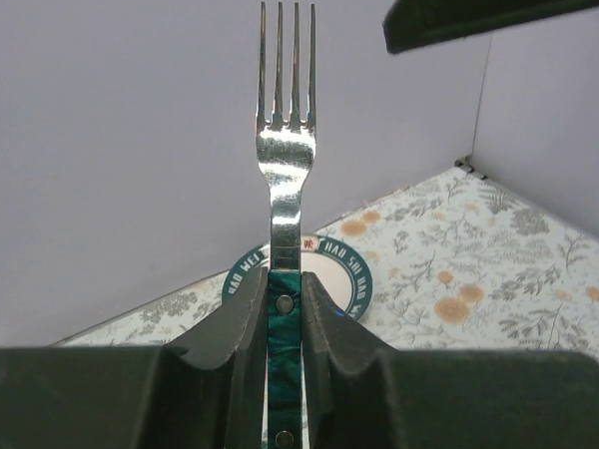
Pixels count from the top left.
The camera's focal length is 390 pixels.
How far into the scene is the spot at pixel 432,75, counting from the camera? Answer: around 61.2 cm
So how far away from us is the spot at pixel 511,206 in this picture? Answer: around 62.9 cm
Estimate depth: the spot at pixel 53,238. Answer: around 46.0 cm
I'm trying to figure out if the spot at pixel 470,93 or the spot at pixel 296,141 is closer to the camera. Which? Answer: the spot at pixel 296,141
Depth reading at the spot at pixel 382,323? Answer: around 48.5 cm
What distance separates the spot at pixel 95,232 from the camera? Answer: around 48.1 cm
